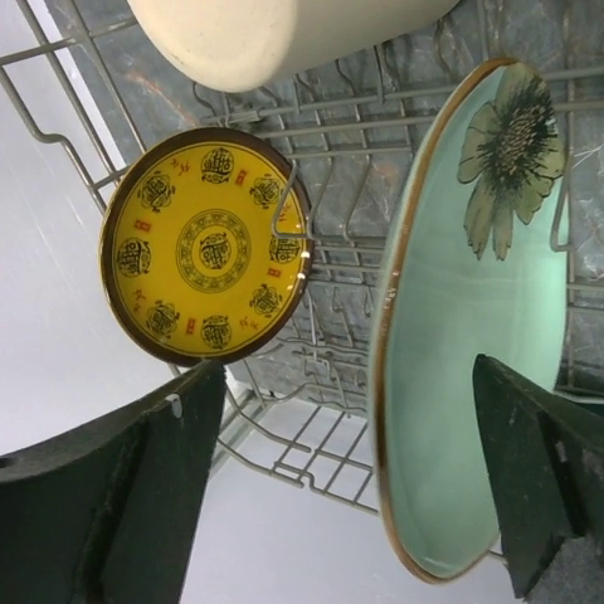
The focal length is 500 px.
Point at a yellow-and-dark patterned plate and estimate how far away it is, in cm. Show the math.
Position in the image: (203, 283)
Edge pixels: (173, 138), (234, 360)
Size in pixels = √((234 − 173)² + (360 − 138)²) = 230 px
Real size ≈ 14.7 cm
Depth = focal length × real size ÷ size in pixels = 500 × 14.7 ÷ 230 = 32.0 cm
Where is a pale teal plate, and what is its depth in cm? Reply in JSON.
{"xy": [461, 301], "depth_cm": 18.5}
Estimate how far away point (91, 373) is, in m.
0.468
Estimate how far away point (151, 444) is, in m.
0.094
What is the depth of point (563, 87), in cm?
22.6
